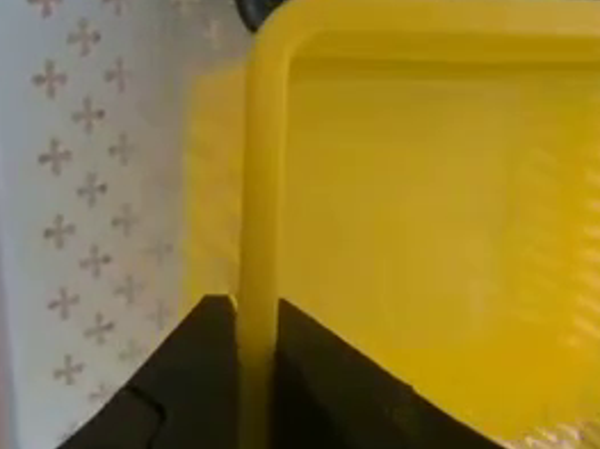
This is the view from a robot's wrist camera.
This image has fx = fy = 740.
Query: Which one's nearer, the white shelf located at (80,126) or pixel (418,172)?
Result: The white shelf located at (80,126).
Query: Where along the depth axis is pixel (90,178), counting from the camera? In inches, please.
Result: Around 5.9 inches.
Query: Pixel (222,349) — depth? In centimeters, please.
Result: Around 8.4 centimeters.
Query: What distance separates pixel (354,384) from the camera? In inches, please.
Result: Around 3.1 inches.
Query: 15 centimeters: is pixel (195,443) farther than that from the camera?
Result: No.
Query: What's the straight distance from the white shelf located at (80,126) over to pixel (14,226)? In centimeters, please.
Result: Around 2.4 centimeters.
